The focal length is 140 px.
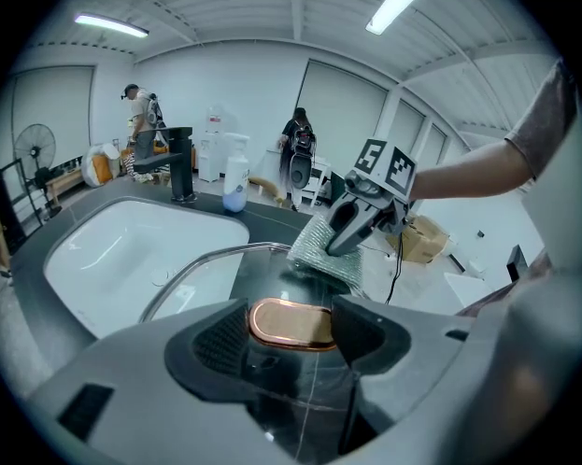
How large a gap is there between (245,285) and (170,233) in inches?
8.05

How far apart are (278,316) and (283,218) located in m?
0.283

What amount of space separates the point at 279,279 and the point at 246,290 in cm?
5.2

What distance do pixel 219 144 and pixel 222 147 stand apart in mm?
117

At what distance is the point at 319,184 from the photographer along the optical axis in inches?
92.34

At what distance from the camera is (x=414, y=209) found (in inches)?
107.22

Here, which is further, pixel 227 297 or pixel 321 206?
pixel 321 206

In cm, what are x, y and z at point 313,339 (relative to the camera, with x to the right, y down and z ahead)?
(1.6, 7.7, 8.7)

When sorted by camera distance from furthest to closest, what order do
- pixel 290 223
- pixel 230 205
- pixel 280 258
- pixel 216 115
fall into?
pixel 216 115
pixel 290 223
pixel 230 205
pixel 280 258

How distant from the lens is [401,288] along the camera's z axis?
1374 mm

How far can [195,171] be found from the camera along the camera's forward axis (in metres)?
2.508

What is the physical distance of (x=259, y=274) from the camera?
0.205 metres

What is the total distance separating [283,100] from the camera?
1911mm

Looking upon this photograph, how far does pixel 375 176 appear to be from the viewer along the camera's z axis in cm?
15.8

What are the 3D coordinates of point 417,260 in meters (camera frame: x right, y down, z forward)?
(2.100, 0.465, 1.869)

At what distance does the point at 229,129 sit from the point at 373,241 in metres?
3.205

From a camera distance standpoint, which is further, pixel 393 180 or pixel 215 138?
pixel 215 138

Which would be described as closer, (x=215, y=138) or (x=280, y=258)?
(x=280, y=258)

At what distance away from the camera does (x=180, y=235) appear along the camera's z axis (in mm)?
241

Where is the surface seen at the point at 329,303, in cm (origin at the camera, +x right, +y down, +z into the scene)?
(5.6, 10.5, 19.0)

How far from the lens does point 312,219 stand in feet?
0.732

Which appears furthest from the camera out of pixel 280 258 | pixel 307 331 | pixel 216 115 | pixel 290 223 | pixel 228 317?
pixel 216 115

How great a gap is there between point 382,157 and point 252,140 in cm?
280.0
